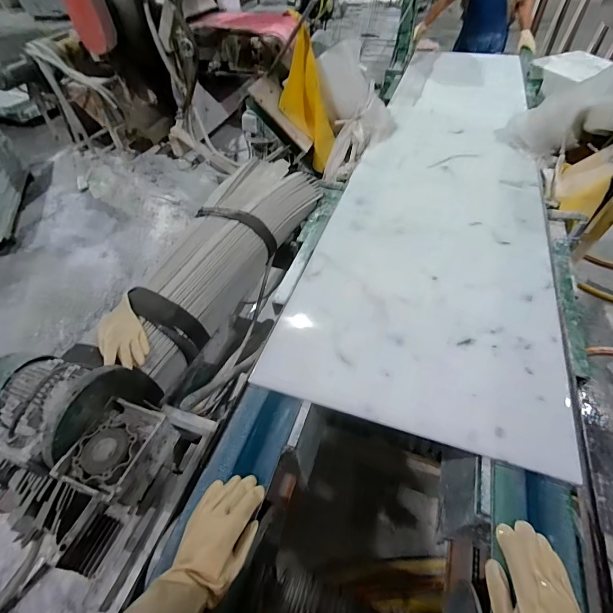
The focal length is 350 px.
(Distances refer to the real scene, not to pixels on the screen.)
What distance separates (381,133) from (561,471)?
123.3 cm

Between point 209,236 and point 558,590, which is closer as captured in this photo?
point 558,590

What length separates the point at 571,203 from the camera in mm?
1106

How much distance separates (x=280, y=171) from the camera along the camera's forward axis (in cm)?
126.8

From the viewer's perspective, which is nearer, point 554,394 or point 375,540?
point 554,394

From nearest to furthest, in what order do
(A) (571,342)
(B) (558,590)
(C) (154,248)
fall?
(B) (558,590), (A) (571,342), (C) (154,248)

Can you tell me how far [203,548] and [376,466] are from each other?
679mm

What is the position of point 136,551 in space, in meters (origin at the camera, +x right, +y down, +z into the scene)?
(-0.273, 0.394, 0.574)

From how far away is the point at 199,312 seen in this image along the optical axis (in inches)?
37.86

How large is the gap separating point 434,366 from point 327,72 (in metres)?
1.14

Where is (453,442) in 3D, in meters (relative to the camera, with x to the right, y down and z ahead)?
(0.268, 0.246, 0.636)

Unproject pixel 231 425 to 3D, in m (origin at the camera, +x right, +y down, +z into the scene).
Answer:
(-0.141, 0.225, 0.668)

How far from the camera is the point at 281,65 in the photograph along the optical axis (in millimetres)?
1287

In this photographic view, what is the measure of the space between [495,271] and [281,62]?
1.08 meters

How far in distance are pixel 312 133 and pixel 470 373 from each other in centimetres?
108.4

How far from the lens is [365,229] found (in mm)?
1013

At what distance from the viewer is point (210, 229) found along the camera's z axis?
1.08 meters

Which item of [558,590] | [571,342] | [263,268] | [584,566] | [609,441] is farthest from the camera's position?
[609,441]

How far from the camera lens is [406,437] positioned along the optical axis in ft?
3.33

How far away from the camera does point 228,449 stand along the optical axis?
0.64m

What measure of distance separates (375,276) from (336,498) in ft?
2.58

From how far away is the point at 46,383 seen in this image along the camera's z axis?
0.63 meters

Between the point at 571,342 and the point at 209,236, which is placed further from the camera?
the point at 209,236
